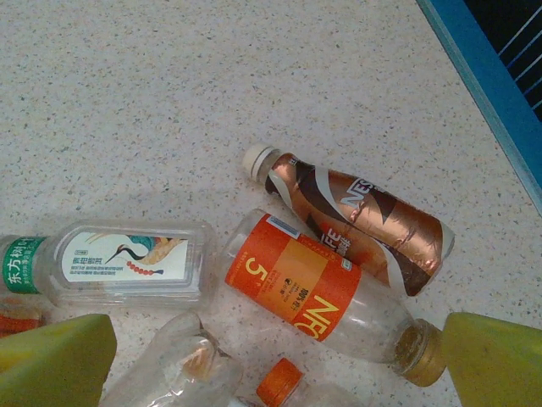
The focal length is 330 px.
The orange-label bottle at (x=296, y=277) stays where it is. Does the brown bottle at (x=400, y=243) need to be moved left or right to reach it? left
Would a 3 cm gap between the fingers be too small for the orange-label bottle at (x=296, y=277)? Yes.
